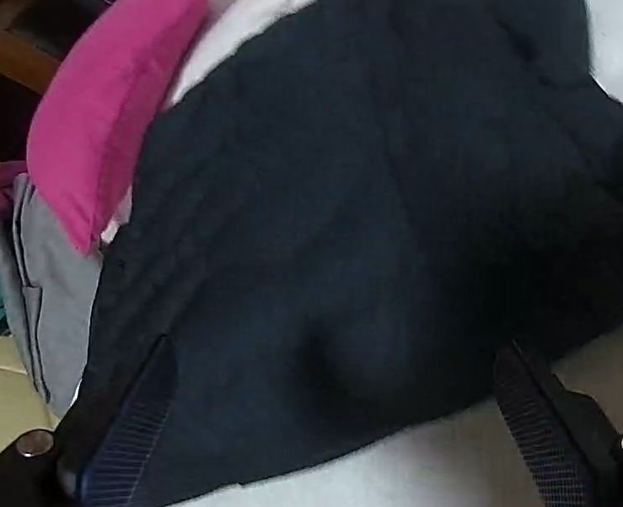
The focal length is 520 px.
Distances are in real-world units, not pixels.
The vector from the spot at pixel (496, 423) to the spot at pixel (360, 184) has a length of 11.3 centimeters.
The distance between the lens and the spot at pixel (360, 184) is 21.6 centimeters.
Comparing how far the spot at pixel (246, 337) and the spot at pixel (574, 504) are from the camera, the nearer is the spot at pixel (574, 504).
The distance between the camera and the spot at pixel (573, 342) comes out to 15.1 centimeters.
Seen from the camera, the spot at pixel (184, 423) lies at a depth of 24.3 centimeters.
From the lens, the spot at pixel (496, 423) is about 18.5 centimeters away.
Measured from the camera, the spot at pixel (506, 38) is 18.6 centimeters away.
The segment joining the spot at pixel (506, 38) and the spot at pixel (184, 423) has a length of 22.9 centimeters.
